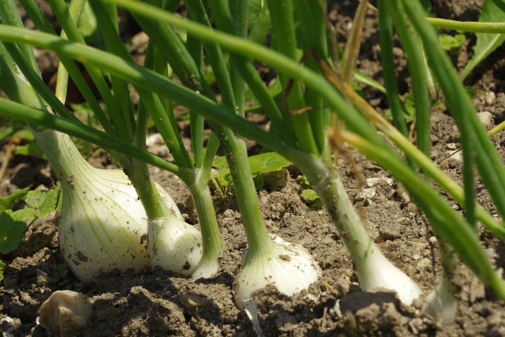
**Question:** Which is closest to the camera between the weed leaf seen at (43, 201) and the onion seen at (97, 212)? Tell me briefly.
**Answer:** Should be the onion.

**Question:** So how far away from us is the broad green leaf seen at (253, 166) in this picture? Answer in a sentence.
**Answer:** The depth is 33 centimetres.

**Question:** depth of the surface at (118, 264) relative to the surface at (384, 281), how much more
Tell me briefly.
**Answer:** About 8 centimetres further away.

**Question:** The surface at (78, 243) or the surface at (357, 237), farther from camera? Answer in a sentence.
**Answer:** The surface at (78, 243) is the more distant one.

**Question:** What's the 3D distance the weed leaf seen at (43, 201) to the onion seen at (97, 212)? Tell me briefly.
**Answer:** Around 9 centimetres.

